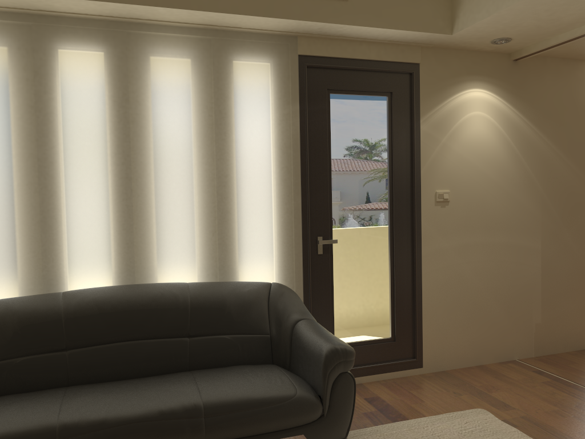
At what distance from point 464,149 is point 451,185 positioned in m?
0.32

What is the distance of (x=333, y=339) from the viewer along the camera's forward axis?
2.83 meters

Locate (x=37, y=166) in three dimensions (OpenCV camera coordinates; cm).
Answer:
(-157, -33, 312)

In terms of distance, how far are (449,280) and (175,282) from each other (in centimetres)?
222

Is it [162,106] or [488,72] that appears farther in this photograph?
[488,72]

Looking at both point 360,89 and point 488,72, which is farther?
point 488,72

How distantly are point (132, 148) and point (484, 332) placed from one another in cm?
315

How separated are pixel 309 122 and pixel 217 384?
1.97 metres

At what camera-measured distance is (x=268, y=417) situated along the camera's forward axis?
2544mm

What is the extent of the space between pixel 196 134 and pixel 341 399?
193 cm

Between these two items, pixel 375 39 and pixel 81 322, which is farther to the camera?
pixel 375 39

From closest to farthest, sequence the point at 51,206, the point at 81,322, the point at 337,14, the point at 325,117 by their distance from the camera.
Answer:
the point at 81,322
the point at 51,206
the point at 337,14
the point at 325,117

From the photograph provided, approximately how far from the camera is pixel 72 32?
3.15m

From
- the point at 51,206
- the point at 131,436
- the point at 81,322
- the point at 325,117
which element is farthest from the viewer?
the point at 325,117

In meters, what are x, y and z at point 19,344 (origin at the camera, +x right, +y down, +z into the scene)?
(-1.48, 0.67, 2.74)

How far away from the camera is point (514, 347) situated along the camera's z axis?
4361 millimetres

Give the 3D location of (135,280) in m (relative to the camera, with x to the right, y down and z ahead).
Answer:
(-1.03, 0.40, 3.33)

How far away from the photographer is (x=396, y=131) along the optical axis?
3.95 meters

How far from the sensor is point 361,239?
3.92m

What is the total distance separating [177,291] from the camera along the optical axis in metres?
3.10

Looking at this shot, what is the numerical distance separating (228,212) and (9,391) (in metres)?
1.64

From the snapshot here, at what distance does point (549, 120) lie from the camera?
440cm

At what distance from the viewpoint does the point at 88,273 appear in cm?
323
